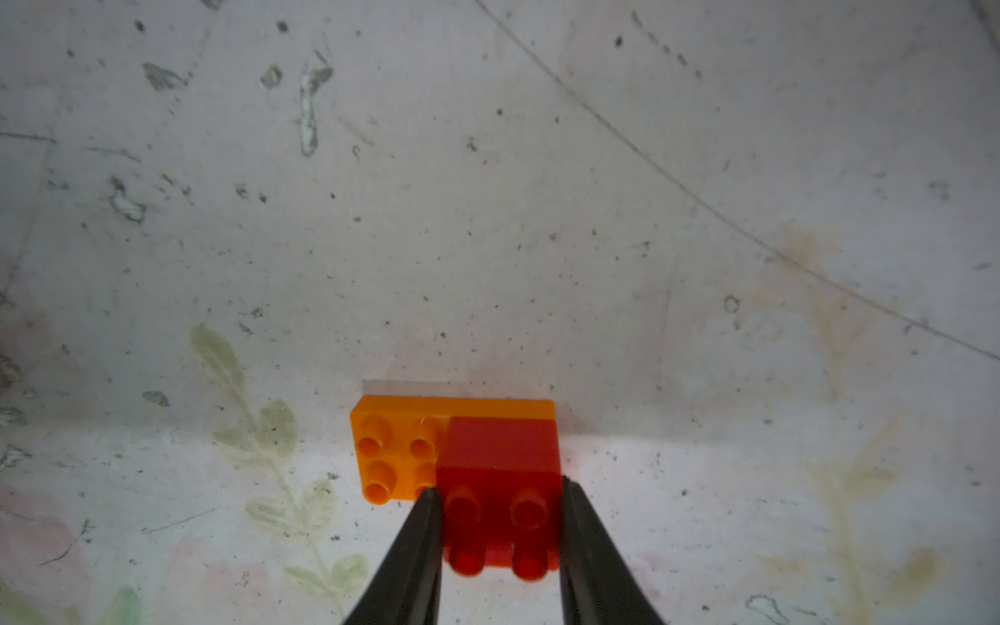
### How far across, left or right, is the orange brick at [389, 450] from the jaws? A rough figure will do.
left: 34 mm

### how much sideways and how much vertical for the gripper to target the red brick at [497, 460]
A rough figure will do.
left: 0 mm and up: 15 mm

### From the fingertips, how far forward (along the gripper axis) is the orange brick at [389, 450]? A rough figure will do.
approximately 16 mm

